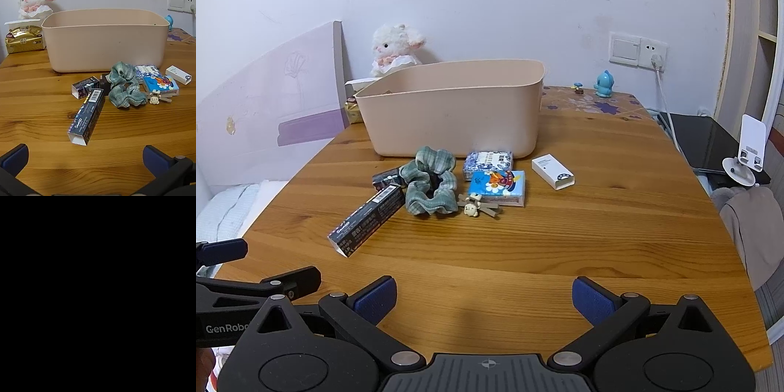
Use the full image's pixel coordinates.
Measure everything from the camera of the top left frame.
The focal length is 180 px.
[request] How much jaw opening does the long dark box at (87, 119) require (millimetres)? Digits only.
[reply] 35
